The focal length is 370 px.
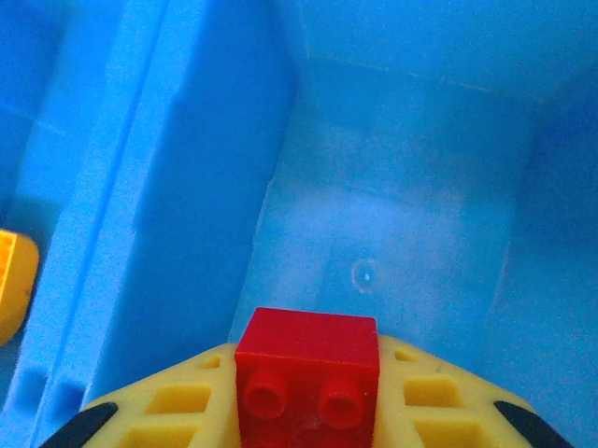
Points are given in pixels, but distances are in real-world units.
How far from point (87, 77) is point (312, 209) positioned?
0.161m

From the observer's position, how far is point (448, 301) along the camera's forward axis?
0.184 metres

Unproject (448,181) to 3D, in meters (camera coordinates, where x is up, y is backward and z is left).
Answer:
(0.022, -0.188, -0.076)

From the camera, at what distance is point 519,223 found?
17.7cm

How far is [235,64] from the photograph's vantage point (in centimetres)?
12.3

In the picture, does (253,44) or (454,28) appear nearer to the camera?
(253,44)

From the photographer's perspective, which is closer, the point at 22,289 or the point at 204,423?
the point at 204,423

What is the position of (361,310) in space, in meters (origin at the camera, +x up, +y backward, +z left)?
(-0.045, -0.189, -0.032)

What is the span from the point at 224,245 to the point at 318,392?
94mm

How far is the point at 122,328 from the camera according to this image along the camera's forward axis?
9.5 centimetres

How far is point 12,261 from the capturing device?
189 millimetres

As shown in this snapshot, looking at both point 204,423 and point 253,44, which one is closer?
point 204,423

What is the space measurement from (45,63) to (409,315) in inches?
10.08

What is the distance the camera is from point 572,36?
143 mm

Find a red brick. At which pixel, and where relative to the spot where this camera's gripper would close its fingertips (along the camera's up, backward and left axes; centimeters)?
(306, 355), offset (0.9, 2.0, 0.0)

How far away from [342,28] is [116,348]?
169 mm

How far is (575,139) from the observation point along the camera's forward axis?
0.150 m

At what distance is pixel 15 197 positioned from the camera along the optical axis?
21.9 cm
